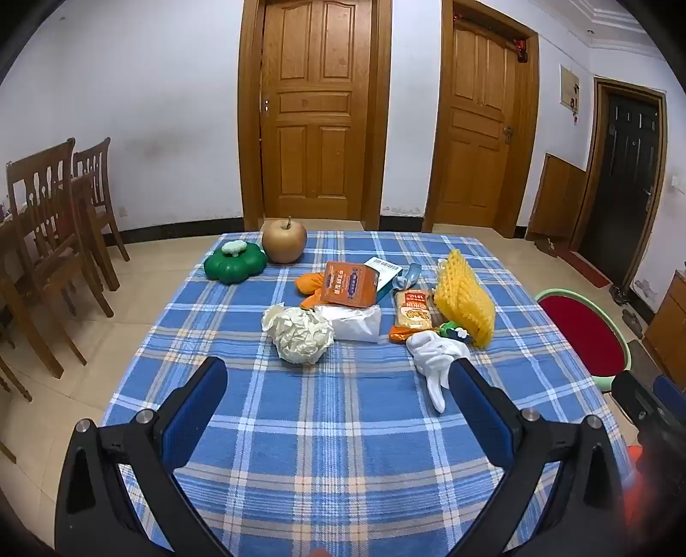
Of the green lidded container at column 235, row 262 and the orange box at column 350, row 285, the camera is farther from the green lidded container.
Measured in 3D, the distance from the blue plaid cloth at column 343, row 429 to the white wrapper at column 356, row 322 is 4.2 inches.
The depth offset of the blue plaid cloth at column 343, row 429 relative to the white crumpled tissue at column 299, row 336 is -1.2 inches.
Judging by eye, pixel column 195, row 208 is 66.5 inches from the camera.
